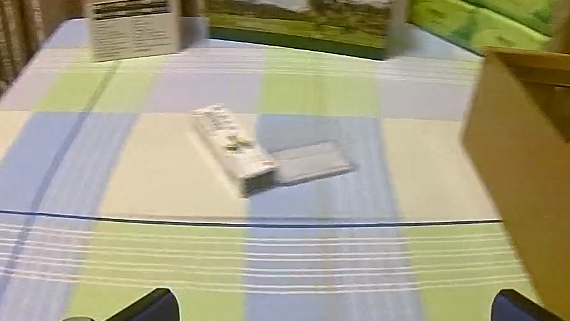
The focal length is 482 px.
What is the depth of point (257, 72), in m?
0.64
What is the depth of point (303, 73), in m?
0.65
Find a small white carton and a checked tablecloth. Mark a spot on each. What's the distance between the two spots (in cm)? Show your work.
Small white carton: pixel (235, 150), depth ≈ 47.0 cm
Checked tablecloth: pixel (285, 283), depth ≈ 39.0 cm
Gap across the image ≈ 12.8 cm
Depth gap = 47.0 - 39.0 = 8.0 cm
Straight-line distance = √(gap across the image² + depth gap²) = √(12.8² + 8.0²) = 15.1 cm
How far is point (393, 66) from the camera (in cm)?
69.3
